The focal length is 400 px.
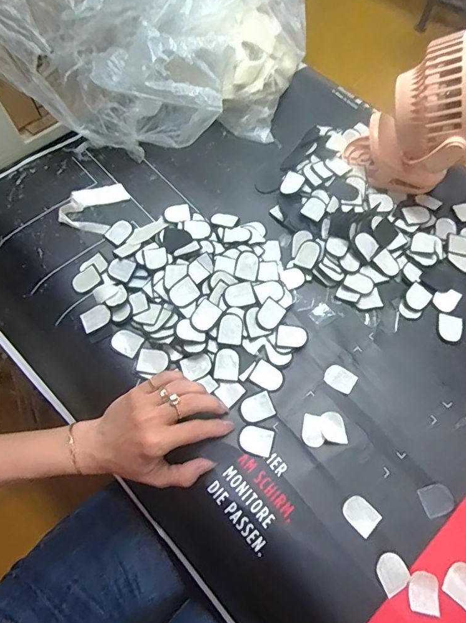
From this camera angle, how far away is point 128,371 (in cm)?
41.2

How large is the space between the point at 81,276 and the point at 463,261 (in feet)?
1.429

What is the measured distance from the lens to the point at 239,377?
407 millimetres

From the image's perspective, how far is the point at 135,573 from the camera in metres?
0.466

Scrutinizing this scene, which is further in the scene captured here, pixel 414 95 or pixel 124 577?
pixel 124 577

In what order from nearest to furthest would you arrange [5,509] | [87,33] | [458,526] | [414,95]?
[458,526], [414,95], [87,33], [5,509]

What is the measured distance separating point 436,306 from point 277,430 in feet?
0.722

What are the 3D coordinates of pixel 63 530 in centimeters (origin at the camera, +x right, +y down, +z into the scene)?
(-20.4, 26.4, 49.4)

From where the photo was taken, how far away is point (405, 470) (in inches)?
14.66

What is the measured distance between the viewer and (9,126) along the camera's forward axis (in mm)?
526

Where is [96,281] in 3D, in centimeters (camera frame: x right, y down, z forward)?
(-15.2, -3.4, 44.6)

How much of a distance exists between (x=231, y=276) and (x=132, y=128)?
9.39 inches

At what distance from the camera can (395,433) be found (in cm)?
38.6

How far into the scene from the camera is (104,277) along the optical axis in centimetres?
44.6

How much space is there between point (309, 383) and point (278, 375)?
32 mm

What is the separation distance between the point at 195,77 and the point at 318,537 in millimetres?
457

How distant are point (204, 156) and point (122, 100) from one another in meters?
0.118

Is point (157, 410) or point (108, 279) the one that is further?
point (108, 279)

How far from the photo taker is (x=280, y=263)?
0.459 metres

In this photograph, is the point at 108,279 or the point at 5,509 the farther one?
the point at 5,509

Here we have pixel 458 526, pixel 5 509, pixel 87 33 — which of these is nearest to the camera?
pixel 458 526

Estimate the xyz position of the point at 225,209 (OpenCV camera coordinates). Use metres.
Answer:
(-0.009, -0.125, 0.489)

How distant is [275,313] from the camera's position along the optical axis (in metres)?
0.426
